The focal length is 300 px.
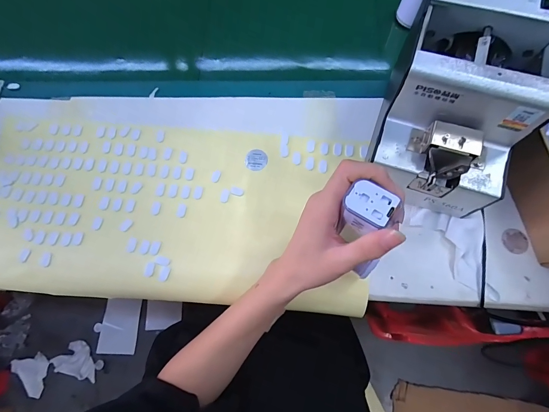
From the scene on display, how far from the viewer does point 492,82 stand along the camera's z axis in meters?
0.239

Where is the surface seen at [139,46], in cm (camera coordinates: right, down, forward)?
(-39.2, -46.3, 85.5)

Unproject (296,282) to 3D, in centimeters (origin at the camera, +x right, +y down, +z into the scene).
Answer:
(1.9, 6.8, 26.3)

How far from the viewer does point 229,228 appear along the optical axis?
36.9 centimetres

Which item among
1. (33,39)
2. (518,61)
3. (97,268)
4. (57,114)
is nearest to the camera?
(518,61)

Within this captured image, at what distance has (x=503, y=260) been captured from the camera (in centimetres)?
33.6

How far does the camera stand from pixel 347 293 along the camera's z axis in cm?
33.9

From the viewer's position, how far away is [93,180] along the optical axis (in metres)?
0.389

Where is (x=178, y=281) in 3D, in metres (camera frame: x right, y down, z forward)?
(-0.115, 0.091, 0.355)

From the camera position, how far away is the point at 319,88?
42.5 cm

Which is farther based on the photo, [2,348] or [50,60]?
[2,348]

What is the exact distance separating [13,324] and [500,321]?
147.8cm

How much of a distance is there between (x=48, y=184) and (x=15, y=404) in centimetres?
108.9

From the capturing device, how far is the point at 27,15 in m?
0.583

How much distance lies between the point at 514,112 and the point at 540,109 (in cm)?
1.6

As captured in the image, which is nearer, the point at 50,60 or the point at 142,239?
the point at 142,239

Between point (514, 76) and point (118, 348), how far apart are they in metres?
1.292

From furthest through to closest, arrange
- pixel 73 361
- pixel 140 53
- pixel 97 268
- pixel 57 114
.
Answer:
pixel 73 361 → pixel 140 53 → pixel 57 114 → pixel 97 268

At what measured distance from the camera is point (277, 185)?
1.258 feet

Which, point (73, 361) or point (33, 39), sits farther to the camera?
point (73, 361)

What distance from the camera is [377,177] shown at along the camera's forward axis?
21.5cm

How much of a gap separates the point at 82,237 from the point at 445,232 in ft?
1.456

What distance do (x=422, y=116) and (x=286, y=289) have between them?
216mm
